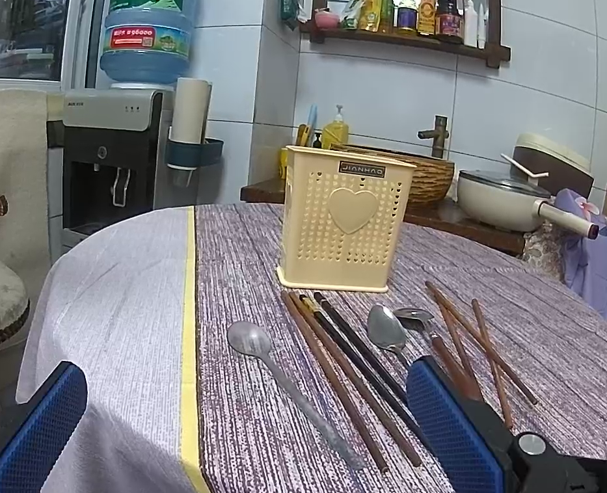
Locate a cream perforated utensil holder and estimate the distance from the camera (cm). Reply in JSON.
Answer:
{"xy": [341, 222], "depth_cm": 43.4}

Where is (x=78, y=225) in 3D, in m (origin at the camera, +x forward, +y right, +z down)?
(1.022, -0.647, -0.063)

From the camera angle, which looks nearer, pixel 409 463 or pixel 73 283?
pixel 409 463

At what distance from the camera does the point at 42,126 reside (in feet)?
2.898

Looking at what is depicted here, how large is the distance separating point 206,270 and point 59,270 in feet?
0.574

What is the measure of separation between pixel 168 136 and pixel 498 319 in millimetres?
843

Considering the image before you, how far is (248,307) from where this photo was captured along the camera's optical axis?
38.7cm

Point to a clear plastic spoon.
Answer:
(285, 385)

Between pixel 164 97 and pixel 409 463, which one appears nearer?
pixel 409 463

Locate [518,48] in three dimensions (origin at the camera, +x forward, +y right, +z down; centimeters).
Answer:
(117.7, 81.2, -70.9)

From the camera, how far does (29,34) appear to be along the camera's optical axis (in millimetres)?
815

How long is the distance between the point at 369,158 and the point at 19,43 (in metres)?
1.034

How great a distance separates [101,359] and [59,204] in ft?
3.133

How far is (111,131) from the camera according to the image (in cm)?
89.6

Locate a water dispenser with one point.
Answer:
(122,164)

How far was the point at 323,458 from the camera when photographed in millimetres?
210

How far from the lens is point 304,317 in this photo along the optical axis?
376mm

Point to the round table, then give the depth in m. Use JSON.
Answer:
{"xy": [116, 281], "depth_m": 0.392}

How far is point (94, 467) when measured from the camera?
8.60 inches

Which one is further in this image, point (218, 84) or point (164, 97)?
point (218, 84)

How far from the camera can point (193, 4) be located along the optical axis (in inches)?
37.24
